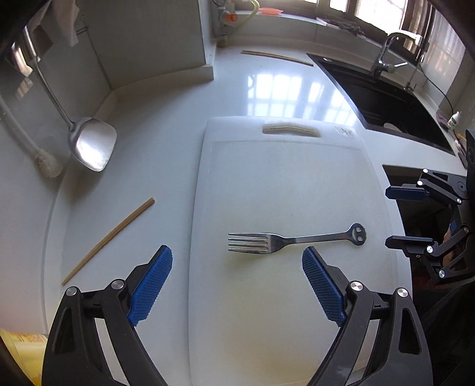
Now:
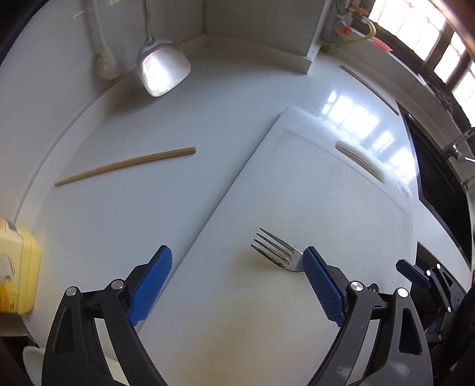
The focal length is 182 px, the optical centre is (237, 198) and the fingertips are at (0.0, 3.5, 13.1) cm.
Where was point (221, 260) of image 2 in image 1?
[214, 271]
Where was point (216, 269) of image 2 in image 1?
[214, 279]
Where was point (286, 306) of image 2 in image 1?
[284, 281]
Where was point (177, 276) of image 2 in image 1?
[191, 297]
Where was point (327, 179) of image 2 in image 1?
[266, 164]
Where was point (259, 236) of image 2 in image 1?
[231, 240]
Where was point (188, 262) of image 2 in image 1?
[192, 282]
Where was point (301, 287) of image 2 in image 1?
[286, 261]
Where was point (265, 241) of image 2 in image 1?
[238, 241]
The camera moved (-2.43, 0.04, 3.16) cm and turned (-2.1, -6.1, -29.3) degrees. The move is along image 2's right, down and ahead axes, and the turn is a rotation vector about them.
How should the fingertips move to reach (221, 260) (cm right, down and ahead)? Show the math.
Same point in image 1: (214, 271)
Lens distortion: too large to triangulate
Estimated depth: about 15.4 cm
Right of the camera: about -1.4 cm
Down from the camera: about 5.4 cm
From the fingertips = (right, down, depth) - fingertips = (-1.4, 5.4, 15.4) - (0.0, 3.5, 13.1) = (-1.4, 1.9, 2.3) cm
Between the fingers? no
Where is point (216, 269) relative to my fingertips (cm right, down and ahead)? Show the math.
Same point in image 1: (214, 279)
Lens distortion: too large to triangulate
Estimated depth: about 15.0 cm
Right of the camera: about -1.8 cm
Down from the camera: about 6.2 cm
From the fingertips = (right, down, depth) - fingertips = (-1.8, 6.2, 15.0) - (0.0, 3.5, 13.1) = (-1.8, 2.7, 1.9) cm
Between the fingers? no
